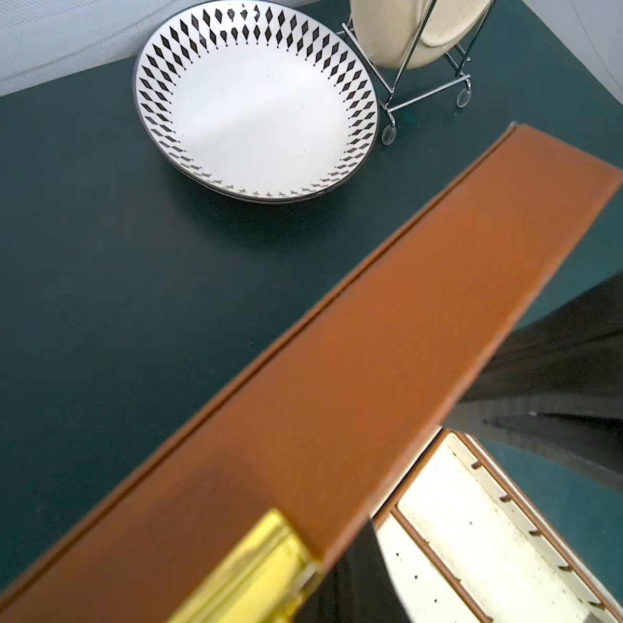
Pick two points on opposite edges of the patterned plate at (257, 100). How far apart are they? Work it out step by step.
Physical span ≈ 20.6 cm
Edges: (147, 43), (365, 157)
Span in pixels = sqrt((365 - 147)^2 + (157 - 43)^2) = 246 px
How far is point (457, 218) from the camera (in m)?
0.080
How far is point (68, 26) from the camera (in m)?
0.295
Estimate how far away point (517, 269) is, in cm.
7.3
